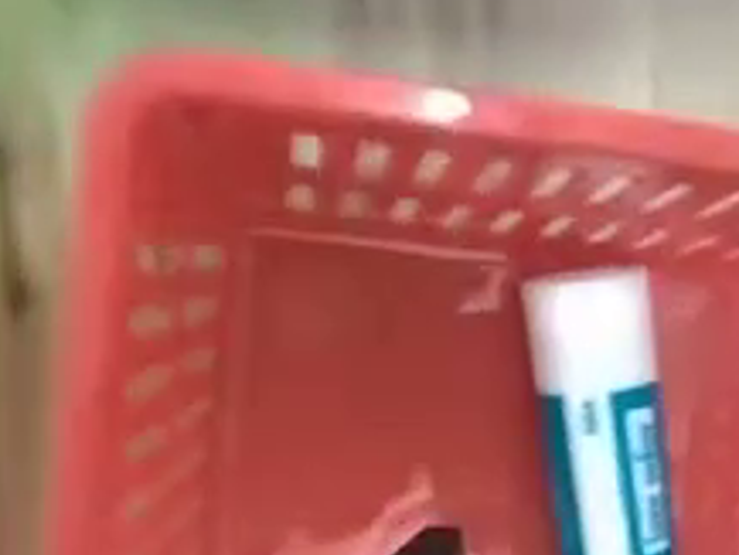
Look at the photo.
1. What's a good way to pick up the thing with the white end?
Grip it gently across its sides.
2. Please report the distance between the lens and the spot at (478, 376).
Depth: 17 cm.
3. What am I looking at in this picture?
A blurry close-up looks down into a red plastic basket with slotted sides, holding a white and teal tube-shaped item.
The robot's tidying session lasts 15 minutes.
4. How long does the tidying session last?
The tidying session lasts 15 minutes.
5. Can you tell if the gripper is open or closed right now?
No, too little of the gripper is in view to tell whether it is open or closed.
